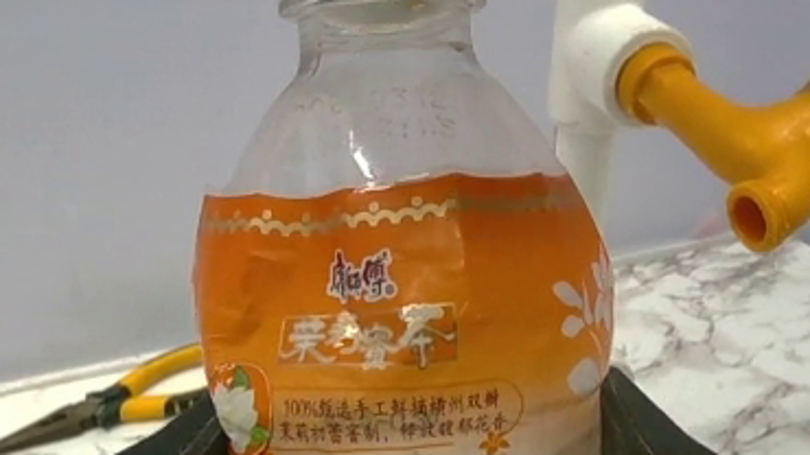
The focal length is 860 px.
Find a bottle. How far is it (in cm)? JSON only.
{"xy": [403, 267], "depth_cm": 10.4}
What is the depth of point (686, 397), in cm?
62.3
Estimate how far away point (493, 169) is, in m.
0.110
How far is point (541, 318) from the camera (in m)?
0.108
